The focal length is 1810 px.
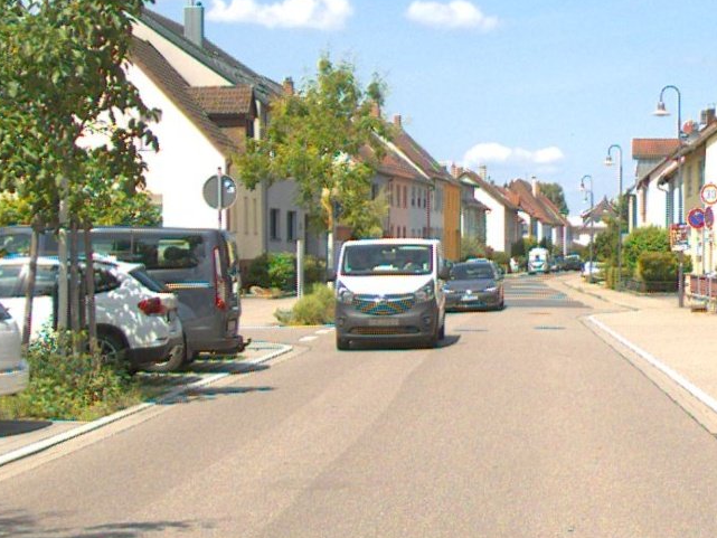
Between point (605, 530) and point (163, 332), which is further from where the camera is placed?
point (163, 332)

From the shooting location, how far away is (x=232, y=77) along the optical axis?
77.7 meters

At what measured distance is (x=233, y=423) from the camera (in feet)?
59.4

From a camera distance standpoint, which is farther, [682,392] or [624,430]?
[682,392]

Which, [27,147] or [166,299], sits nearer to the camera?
[27,147]

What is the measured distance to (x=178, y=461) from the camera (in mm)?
14569

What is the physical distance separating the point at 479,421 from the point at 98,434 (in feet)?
11.8

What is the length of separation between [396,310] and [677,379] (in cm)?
974

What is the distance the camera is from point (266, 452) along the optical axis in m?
15.1

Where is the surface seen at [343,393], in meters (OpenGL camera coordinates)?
(-0.17, -1.41, -21.72)

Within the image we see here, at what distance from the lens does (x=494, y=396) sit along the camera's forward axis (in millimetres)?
20705

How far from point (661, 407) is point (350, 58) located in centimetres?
3167

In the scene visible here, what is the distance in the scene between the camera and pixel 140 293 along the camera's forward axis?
76.9ft

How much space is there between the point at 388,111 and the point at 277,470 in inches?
1448

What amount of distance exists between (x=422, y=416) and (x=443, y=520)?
291 inches

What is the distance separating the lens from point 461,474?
13.1 metres

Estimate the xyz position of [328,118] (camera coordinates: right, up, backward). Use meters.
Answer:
(-0.79, 3.86, -48.88)

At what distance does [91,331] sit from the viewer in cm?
2034

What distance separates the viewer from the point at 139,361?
23466 millimetres

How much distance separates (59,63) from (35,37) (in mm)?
646

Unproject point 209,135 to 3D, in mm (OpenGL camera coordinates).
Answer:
(-5538, 4756, -69074)

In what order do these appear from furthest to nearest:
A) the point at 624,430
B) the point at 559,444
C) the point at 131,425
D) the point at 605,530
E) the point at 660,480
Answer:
the point at 131,425 → the point at 624,430 → the point at 559,444 → the point at 660,480 → the point at 605,530

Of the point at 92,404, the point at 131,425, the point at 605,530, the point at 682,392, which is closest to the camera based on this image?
the point at 605,530
